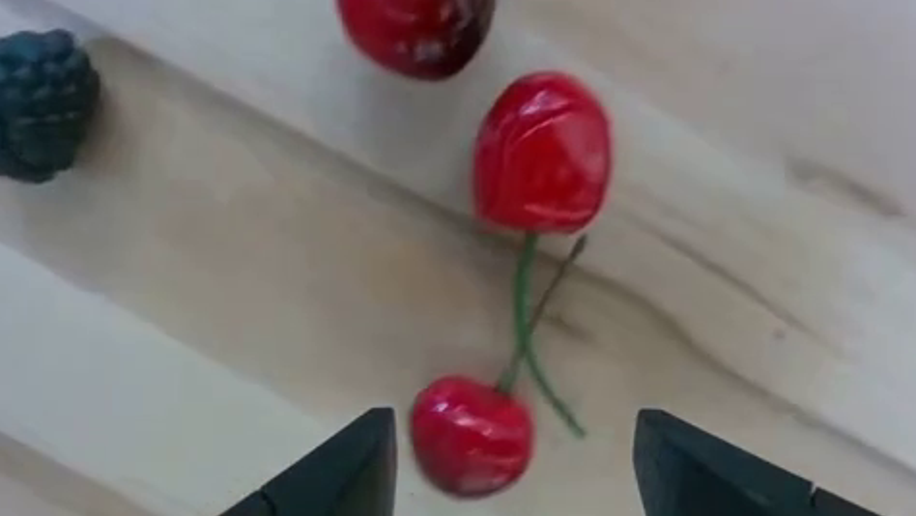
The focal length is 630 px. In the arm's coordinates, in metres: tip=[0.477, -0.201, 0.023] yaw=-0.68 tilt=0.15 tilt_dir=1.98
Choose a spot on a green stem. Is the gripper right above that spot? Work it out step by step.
Green stem: pixel (522, 315)
Spot straight below the gripper: (536, 412)
Offset right in the image ≈ -0.003 m
Offset up in the image ≈ 0.015 m
Image right, in the arm's axes = (cos(yaw), sin(yaw)) = (cos(-0.68), sin(-0.68)) = (0.778, -0.629)
Image up, in the arm's axes = (-sin(yaw), cos(yaw)) = (0.629, 0.778)
Move = offset right × image right + offset up × image up = -0.003 × (0.778, -0.629) + 0.015 × (0.629, 0.778) = (0.007, 0.014) m
Goal = tip + move = (0.477, -0.201) + (0.007, 0.014) = (0.484, -0.187) m
Length of the move = √(0.007² + 0.014²) = 0.016 m
Lined up (within 0.02 m)? 0.016 < 0.02, so yes
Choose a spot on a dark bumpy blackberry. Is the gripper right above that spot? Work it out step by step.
Dark bumpy blackberry: pixel (14, 101)
Spot straight below the gripper: (536, 412)
Offset right in the image ≈ -0.085 m
Offset up in the image ≈ 0.055 m
Image right, in the arm's axes = (cos(yaw), sin(yaw)) = (cos(-0.68), sin(-0.68)) = (0.778, -0.629)
Image up, in the arm's axes = (-sin(yaw), cos(yaw)) = (0.629, 0.778)
Move = offset right × image right + offset up × image up = -0.085 × (0.778, -0.629) + 0.055 × (0.629, 0.778) = (-0.032, 0.096) m
Goal = tip + move = (0.477, -0.201) + (-0.032, 0.096) = (0.445, -0.105) m
Length of the move = √((-0.032)² + 0.096²) = 0.101 m
Lined up (within 0.02 m)? 0.101 ≥ 0.02, so no
